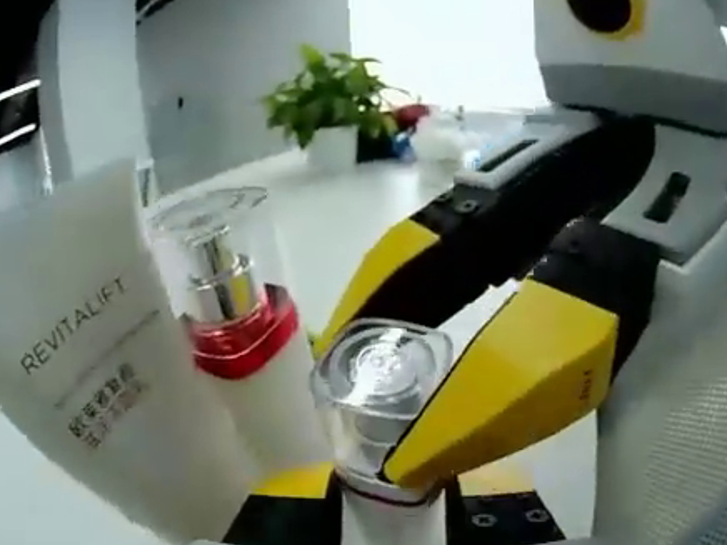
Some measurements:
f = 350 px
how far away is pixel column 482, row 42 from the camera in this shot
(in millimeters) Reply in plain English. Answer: Pixel column 482, row 42 has a depth from the camera of 1754 millimetres.
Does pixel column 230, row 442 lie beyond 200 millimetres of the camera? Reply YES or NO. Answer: NO.
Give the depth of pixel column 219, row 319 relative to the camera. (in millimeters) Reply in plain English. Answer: The camera is separated from pixel column 219, row 319 by 98 millimetres.
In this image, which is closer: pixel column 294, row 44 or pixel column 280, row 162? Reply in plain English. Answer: Between pixel column 294, row 44 and pixel column 280, row 162, the one closer to the camera is pixel column 280, row 162.
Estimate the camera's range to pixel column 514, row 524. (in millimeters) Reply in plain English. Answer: The camera sees pixel column 514, row 524 at a depth of 59 millimetres.
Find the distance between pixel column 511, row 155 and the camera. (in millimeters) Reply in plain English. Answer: Seen from the camera, pixel column 511, row 155 lies at a depth of 106 millimetres.
